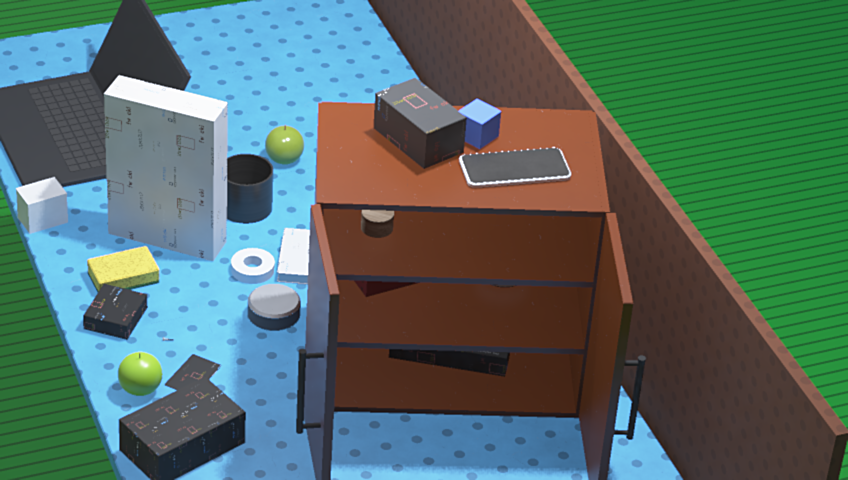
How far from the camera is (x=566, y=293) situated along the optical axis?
364.7cm

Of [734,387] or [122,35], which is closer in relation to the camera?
[734,387]

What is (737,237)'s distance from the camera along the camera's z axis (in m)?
5.26

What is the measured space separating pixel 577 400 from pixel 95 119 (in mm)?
1085

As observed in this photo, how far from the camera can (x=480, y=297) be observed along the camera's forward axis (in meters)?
3.63

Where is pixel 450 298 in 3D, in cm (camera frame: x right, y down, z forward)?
(4.1, 9.0, 362.0)

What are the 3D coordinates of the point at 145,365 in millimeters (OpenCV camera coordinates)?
(-423, 191, 3577)

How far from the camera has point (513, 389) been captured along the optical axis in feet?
12.01

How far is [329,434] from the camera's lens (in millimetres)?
3362

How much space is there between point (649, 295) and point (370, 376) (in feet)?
1.49

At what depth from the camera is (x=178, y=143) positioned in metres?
3.76

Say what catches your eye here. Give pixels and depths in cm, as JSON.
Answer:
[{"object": "cylinder", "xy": [377, 223], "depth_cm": 350.0}, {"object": "phone", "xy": [514, 167], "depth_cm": 344.3}]

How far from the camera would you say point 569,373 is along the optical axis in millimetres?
3697

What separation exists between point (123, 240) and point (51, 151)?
268mm

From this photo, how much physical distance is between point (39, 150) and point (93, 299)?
44.0 cm

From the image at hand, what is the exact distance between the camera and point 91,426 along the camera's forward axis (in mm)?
4651

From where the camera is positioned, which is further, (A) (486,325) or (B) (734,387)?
(A) (486,325)

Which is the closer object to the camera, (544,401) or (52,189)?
(544,401)
